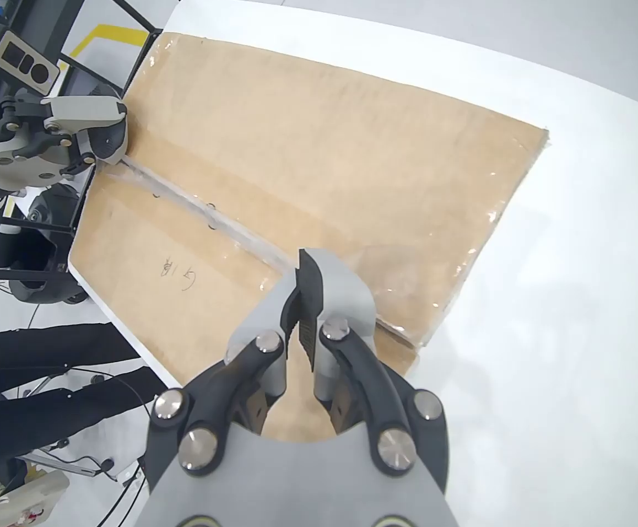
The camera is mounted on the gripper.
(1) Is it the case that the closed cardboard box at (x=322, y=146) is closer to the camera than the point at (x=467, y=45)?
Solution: Yep.
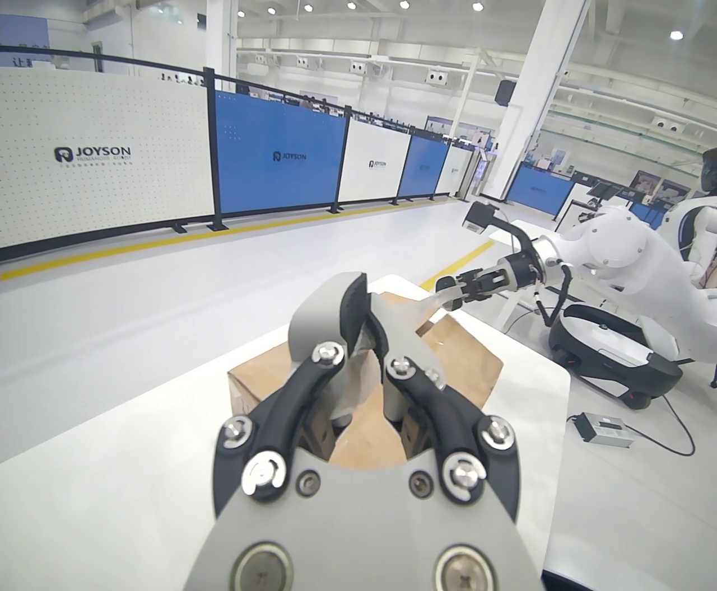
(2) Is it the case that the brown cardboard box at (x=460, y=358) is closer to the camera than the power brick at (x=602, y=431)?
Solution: Yep.
